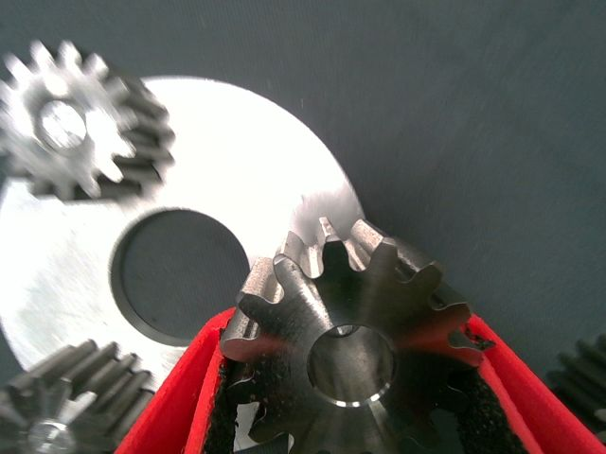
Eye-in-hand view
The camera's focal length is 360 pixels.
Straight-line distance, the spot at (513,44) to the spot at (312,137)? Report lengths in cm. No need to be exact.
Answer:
8 cm
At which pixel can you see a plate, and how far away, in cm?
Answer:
(236,142), 12 cm
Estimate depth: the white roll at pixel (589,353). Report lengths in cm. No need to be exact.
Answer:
I can't answer that: there isn't a white roll in the photo.
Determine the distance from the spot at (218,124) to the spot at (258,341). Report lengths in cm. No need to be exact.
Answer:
Approximately 8 cm.
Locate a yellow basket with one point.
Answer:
I don't see any yellow basket in this image.
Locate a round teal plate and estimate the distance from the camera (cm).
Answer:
I'd need a view that shows the round teal plate, and this one doesn't.
